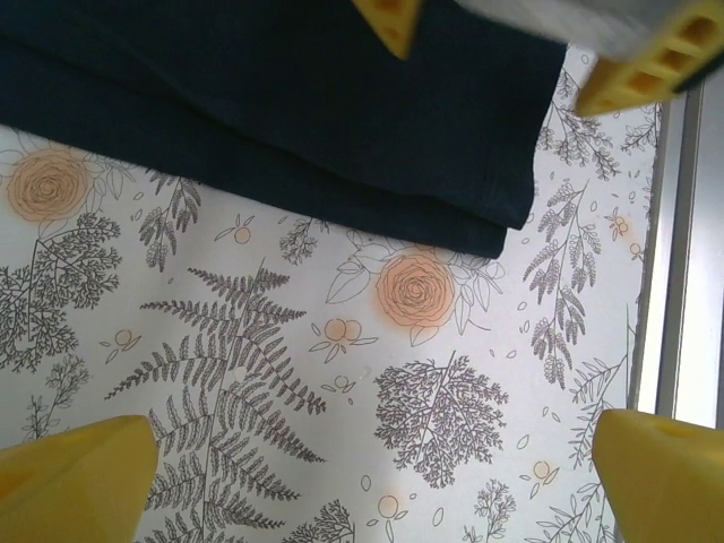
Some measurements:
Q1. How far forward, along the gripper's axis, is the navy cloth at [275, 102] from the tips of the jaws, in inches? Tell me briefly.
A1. 7.0 inches ahead.

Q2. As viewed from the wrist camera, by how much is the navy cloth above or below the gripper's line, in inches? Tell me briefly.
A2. Move 2.0 inches up.

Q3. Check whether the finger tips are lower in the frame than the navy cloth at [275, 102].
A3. Yes.

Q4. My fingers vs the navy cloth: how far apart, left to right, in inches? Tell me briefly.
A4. Roughly 2.0 inches left for the navy cloth.

